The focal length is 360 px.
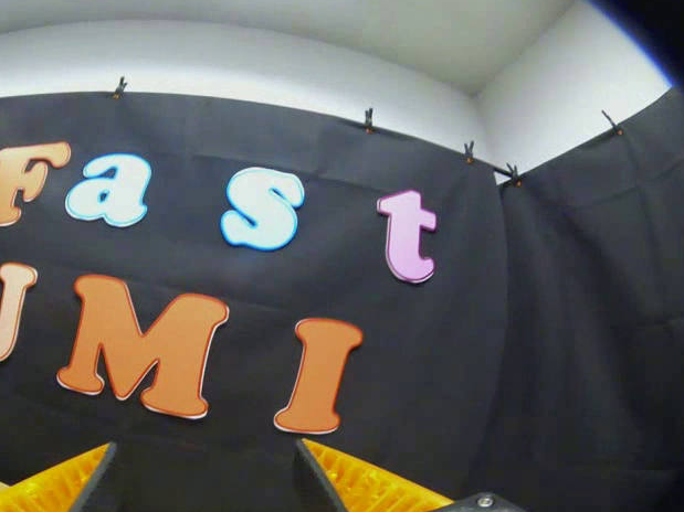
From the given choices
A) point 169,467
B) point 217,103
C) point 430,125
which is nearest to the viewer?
point 169,467

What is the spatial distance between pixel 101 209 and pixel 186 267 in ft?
0.737

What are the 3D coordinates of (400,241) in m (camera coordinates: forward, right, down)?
(0.744, 0.126, -0.036)

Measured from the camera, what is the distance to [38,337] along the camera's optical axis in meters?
0.460

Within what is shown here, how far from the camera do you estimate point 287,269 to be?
64.4 centimetres

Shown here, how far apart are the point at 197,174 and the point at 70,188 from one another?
270mm

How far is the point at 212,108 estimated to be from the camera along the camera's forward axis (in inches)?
26.76

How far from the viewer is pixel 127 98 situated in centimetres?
63.0

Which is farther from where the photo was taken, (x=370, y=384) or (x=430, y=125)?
(x=430, y=125)

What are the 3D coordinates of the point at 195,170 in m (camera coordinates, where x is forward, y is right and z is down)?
(0.637, -0.277, -0.200)

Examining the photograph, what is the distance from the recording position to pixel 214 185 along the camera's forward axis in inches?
25.29

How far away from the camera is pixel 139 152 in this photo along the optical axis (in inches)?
24.07

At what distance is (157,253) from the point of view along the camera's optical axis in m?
0.575

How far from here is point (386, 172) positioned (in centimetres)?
77.8

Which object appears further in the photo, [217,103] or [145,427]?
[217,103]

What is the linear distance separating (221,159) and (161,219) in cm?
18.6

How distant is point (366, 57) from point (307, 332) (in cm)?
117.3

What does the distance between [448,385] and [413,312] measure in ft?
0.697

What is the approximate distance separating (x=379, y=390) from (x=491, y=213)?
1.941 feet

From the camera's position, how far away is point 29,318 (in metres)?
0.458

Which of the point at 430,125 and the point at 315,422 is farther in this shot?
the point at 430,125

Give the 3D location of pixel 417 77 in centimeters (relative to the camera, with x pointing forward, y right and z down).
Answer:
(120.5, 36.4, -76.8)

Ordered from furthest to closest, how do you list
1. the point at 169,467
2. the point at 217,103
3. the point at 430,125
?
the point at 430,125 > the point at 217,103 > the point at 169,467
